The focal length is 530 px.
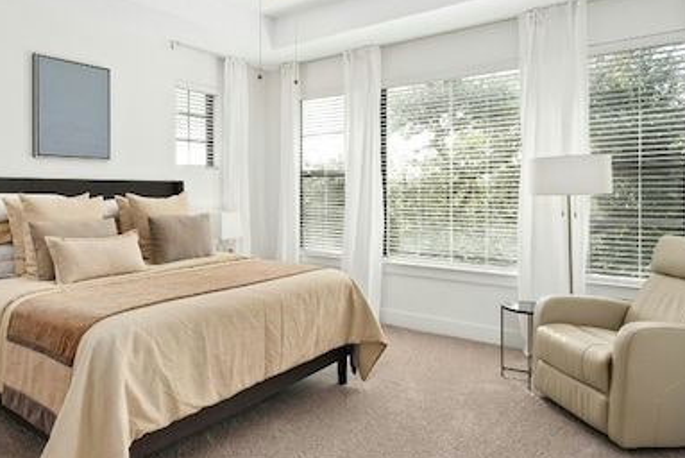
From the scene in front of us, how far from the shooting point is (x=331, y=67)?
5659mm

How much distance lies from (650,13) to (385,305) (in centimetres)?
319

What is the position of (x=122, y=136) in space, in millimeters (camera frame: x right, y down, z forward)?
(-1962, -818, 4407)

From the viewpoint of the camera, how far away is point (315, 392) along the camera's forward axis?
339 centimetres

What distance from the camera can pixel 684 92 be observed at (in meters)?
4.10

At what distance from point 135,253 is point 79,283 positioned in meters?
0.49

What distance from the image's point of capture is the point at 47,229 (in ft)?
10.00

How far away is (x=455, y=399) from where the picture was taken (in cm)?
342

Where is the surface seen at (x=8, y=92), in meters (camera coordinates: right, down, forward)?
(-2.46, -1.01, 3.52)

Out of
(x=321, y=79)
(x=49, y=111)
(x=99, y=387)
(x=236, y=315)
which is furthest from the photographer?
(x=321, y=79)

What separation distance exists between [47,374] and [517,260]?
370 cm

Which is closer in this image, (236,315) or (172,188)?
(236,315)

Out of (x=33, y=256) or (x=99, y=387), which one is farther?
(x=33, y=256)

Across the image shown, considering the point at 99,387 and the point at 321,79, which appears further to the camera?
the point at 321,79

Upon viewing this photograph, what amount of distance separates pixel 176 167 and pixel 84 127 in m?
1.07

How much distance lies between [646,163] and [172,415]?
3782 millimetres

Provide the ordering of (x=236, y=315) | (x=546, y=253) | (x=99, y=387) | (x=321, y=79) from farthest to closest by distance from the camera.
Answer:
(x=321, y=79) > (x=546, y=253) > (x=236, y=315) > (x=99, y=387)

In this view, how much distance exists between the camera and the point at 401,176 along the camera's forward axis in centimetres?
533

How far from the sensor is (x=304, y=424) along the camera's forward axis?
115 inches

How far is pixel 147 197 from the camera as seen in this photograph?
4.39 m

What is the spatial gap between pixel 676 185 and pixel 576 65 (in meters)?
1.12

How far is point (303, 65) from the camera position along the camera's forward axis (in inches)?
230

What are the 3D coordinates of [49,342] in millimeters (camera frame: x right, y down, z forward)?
(-1264, 490, 2105)
